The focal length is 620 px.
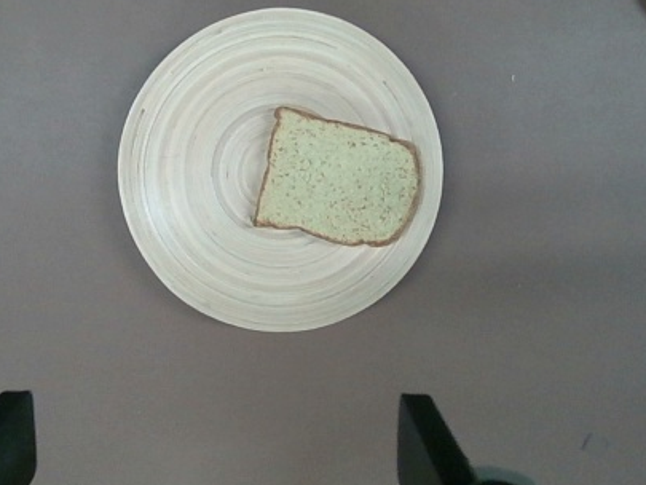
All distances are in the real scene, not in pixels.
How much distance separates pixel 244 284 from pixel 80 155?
0.689 feet

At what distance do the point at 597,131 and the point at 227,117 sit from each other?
365 mm

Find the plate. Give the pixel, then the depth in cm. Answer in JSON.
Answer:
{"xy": [203, 222], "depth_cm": 59.9}

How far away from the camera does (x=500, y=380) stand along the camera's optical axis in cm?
66.6

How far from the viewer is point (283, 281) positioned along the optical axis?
2.008ft

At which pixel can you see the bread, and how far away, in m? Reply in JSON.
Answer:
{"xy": [338, 177], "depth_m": 0.583}

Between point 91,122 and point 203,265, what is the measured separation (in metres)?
0.183

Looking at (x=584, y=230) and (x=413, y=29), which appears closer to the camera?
(x=413, y=29)

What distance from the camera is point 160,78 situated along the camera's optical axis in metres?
0.552

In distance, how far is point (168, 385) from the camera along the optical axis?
0.639 meters

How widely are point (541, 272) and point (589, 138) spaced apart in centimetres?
14.1

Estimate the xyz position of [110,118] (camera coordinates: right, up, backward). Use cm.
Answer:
(-21.2, 12.4, -59.4)

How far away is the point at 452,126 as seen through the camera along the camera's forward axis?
0.624 metres

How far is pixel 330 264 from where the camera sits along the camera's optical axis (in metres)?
0.611

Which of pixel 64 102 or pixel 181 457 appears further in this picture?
pixel 181 457

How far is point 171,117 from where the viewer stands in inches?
22.45

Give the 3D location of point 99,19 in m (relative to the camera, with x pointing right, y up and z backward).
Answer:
(-0.220, 0.219, -0.576)

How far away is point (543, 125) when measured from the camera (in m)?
0.629
